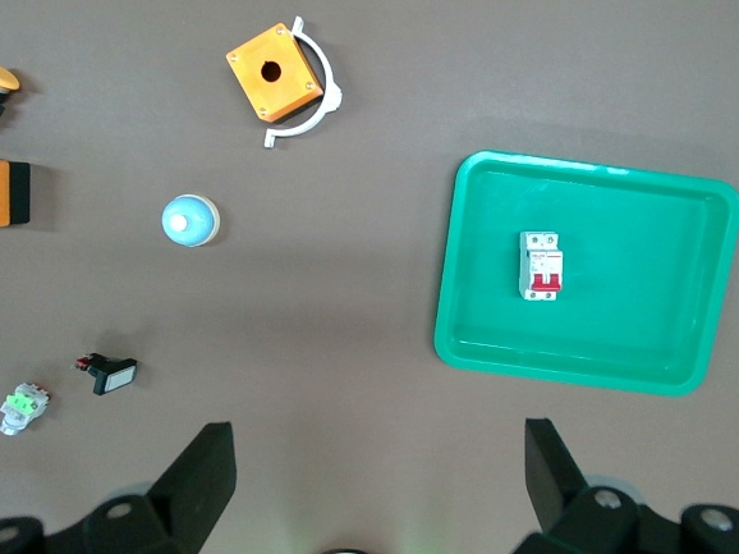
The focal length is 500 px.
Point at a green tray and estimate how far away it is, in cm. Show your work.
Pixel: (691, 362)
Endpoints: (444, 254), (724, 292)
Span in pixels = √((724 − 444)² + (292 − 254)²) = 283 px
Physical span ≈ 33.2 cm
Distance = focal length × physical span ÷ span in pixels = 500 × 33.2 ÷ 283 = 58.7 cm
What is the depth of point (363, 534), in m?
0.673
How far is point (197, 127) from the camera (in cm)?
59.8
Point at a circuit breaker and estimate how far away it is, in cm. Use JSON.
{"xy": [541, 266], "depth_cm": 54.4}
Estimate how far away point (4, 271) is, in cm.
63.4
